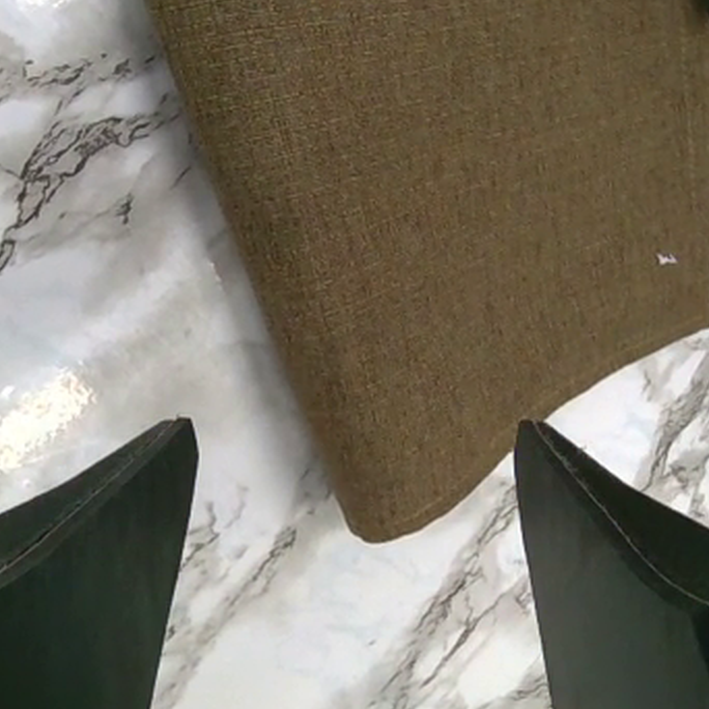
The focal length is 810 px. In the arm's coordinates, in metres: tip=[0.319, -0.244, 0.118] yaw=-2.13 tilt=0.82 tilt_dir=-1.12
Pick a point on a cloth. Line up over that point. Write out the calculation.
Cloth: at (486, 135)
Where the gripper would land: (191, 340)
Offset right in the image ≈ 0.100 m
Offset up in the image ≈ 0.059 m
Image right, in the arm's axes = (cos(yaw), sin(yaw)) = (cos(-2.13), sin(-2.13)) = (-0.531, -0.848)
Image up, in the arm's axes = (-sin(yaw), cos(yaw)) = (0.848, -0.531)
Move = offset right · image right + offset up · image up = 0.100 · (-0.531, -0.848) + 0.059 · (0.848, -0.531) = (-0.003, -0.116) m
Target = tip + move = (0.319, -0.244) + (-0.003, -0.116) = (0.316, -0.360) m
Distance to move = √((-0.003)² + (-0.116)²) = 0.116 m
Lined up already (within 0.02 m)? 0.116 ≥ 0.02, so no
